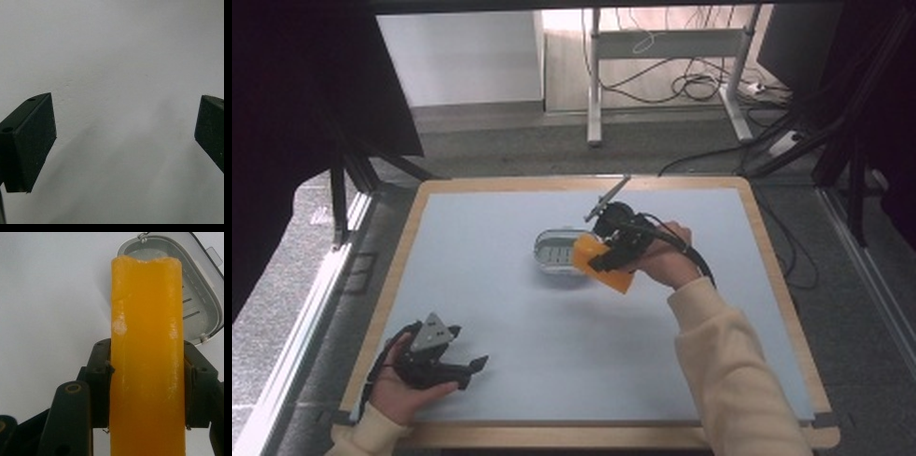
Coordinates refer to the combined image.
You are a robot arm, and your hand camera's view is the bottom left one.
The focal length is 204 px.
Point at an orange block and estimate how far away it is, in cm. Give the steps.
Pixel: (147, 353)
Opposite edges: (110, 356), (183, 356)
Apparent size = 183 − 110 = 73 px
Real size ≈ 3.1 cm
Depth = focal length × real size / apparent size = 204 × 3.1 / 73 = 8.7 cm
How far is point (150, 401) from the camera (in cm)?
8.2
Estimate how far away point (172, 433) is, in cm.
8.1
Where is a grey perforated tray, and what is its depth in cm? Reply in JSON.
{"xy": [200, 302], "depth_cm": 21.1}
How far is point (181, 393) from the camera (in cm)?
8.3
